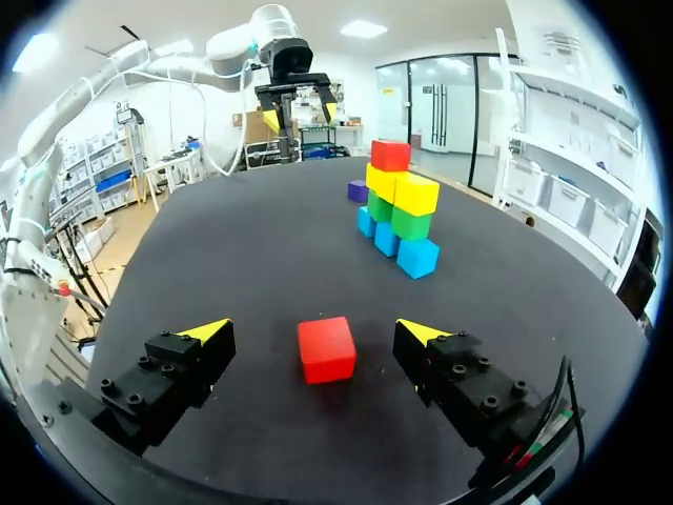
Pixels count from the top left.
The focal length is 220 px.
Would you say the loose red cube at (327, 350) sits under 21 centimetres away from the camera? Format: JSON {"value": true}
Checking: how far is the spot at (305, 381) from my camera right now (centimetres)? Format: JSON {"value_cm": 12.3}
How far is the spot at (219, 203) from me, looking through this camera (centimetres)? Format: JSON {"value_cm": 40.3}
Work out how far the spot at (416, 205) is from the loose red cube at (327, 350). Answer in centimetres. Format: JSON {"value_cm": 14.4}
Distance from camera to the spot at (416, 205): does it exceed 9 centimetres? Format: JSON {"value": true}
